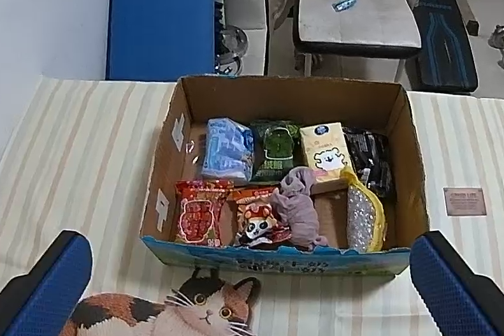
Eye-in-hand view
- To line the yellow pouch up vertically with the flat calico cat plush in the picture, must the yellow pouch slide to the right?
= no
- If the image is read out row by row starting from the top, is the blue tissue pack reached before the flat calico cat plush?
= yes
